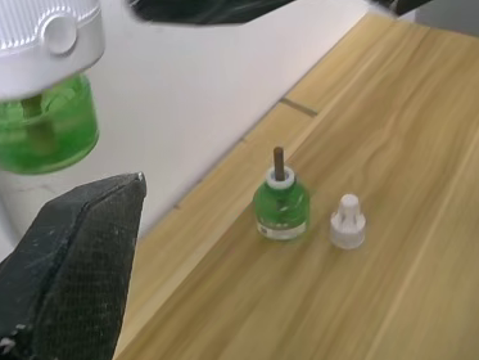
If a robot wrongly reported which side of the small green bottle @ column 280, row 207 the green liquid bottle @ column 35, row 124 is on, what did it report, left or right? Right.
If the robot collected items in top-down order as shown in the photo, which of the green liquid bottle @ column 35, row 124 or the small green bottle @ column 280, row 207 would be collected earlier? The green liquid bottle.
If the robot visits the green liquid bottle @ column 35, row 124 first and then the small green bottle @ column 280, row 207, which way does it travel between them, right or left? Right.
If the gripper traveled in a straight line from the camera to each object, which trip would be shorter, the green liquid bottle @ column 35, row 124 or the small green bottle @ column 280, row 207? The green liquid bottle.
